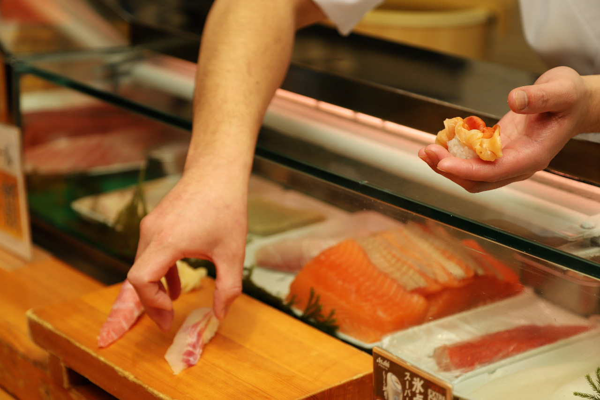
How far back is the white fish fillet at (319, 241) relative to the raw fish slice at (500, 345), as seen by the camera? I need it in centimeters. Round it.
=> 18
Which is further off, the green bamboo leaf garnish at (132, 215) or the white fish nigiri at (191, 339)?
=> green bamboo leaf garnish
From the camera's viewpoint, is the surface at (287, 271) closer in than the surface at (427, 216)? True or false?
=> false
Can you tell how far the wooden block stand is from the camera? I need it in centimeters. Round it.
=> 83
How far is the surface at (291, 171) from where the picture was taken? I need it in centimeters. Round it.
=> 90
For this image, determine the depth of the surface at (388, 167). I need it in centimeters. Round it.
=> 87
